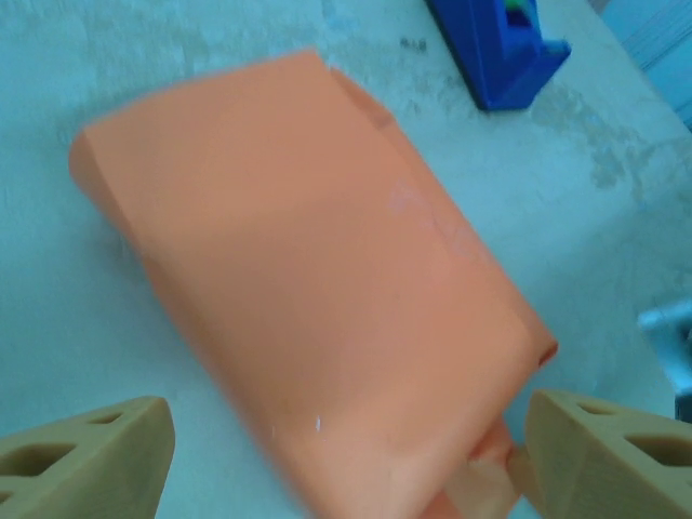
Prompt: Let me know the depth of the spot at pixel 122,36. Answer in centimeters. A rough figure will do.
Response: 28 cm

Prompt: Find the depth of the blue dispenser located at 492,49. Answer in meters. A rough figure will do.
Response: 0.36 m

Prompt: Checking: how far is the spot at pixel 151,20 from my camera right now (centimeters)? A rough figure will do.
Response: 30 cm

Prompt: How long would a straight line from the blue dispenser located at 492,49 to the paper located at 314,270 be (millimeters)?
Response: 290 mm

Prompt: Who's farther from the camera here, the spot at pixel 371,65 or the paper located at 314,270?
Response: The spot at pixel 371,65

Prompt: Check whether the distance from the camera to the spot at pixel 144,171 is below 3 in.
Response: No

